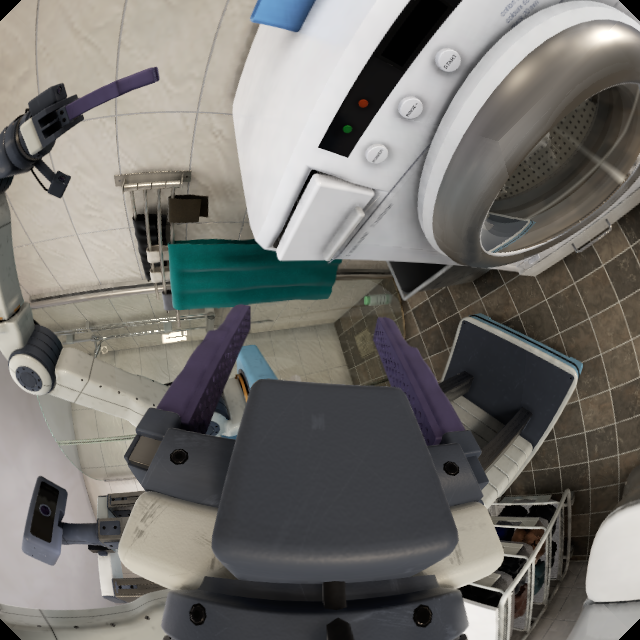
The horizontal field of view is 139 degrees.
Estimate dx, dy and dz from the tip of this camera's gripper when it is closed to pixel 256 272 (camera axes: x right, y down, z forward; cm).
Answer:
(-20.3, -15.7, 66.8)

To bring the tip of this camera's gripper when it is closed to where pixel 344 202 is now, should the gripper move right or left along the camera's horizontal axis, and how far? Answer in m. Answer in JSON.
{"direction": "right", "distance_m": 0.027}

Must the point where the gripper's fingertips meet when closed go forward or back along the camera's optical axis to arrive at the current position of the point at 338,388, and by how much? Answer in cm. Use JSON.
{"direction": "back", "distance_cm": 12.0}

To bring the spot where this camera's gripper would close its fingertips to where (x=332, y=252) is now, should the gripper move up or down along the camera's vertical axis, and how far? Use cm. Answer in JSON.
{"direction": "up", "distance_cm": 7.5}

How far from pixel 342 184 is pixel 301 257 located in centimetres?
10.7

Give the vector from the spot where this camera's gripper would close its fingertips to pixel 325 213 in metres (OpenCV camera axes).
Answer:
(0.009, -0.102, 0.066)

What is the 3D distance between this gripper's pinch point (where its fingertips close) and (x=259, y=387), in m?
0.122

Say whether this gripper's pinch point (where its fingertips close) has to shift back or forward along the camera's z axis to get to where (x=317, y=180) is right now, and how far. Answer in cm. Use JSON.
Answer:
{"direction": "forward", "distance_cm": 3.0}

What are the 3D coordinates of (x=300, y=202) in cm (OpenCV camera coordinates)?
(-1.8, -10.8, 22.7)

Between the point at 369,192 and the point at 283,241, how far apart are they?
0.339ft

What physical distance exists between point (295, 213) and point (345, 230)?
0.172 feet

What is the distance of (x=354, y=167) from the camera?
0.197 meters

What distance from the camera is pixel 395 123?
15.6 cm

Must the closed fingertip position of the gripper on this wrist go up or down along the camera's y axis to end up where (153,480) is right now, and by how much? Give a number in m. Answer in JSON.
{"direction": "down", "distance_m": 0.034}

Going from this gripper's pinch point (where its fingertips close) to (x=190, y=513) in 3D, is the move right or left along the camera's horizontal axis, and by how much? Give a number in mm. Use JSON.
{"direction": "left", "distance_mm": 21}

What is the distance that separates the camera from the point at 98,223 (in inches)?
22.96

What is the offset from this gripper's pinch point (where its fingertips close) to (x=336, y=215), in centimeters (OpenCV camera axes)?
(2.0, -10.3, 7.3)

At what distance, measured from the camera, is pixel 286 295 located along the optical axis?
0.947m

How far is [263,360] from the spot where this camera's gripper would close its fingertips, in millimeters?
365

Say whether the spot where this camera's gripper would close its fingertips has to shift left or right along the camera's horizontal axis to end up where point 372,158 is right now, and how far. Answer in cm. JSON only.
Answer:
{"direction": "right", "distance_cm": 4.7}
